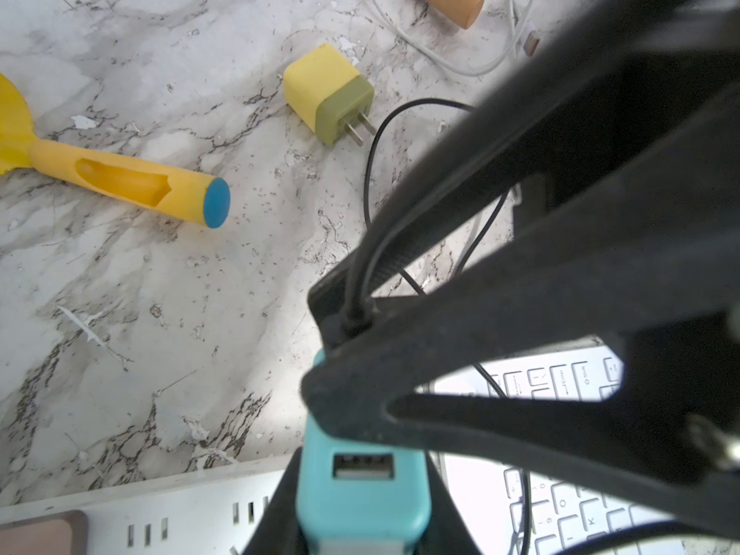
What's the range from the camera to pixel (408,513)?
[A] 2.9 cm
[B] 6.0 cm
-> [B] 6.0 cm
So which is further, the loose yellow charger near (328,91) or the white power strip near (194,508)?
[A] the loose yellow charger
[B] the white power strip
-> [A] the loose yellow charger
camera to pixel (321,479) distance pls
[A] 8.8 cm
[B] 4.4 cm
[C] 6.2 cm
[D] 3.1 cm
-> [C] 6.2 cm
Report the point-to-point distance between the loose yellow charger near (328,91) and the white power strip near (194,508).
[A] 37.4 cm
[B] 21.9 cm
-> [B] 21.9 cm
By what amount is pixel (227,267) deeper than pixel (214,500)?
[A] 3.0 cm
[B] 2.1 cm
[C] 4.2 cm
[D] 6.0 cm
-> [C] 4.2 cm
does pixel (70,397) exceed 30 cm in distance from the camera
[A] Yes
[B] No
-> [B] No
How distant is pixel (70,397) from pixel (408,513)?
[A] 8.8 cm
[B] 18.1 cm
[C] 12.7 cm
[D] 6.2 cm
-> [B] 18.1 cm
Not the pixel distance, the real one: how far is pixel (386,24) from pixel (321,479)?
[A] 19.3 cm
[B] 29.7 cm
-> [B] 29.7 cm
